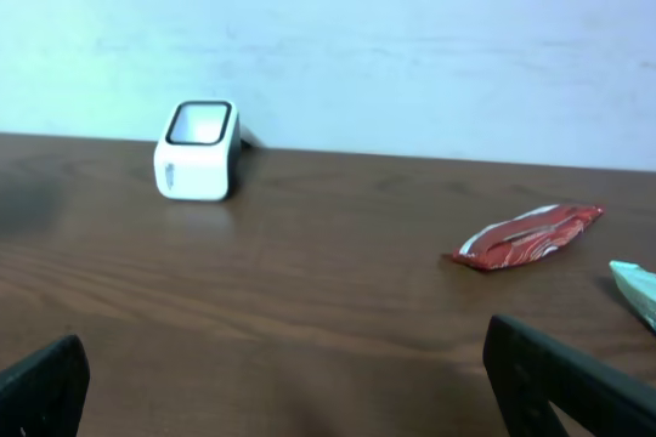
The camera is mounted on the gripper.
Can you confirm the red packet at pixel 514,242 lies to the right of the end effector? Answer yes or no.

yes

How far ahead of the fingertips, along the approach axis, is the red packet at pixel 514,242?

roughly 23.8 cm

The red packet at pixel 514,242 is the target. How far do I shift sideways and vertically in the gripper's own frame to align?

right: 21.2 cm, down: 9.4 cm

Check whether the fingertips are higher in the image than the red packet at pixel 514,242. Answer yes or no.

no

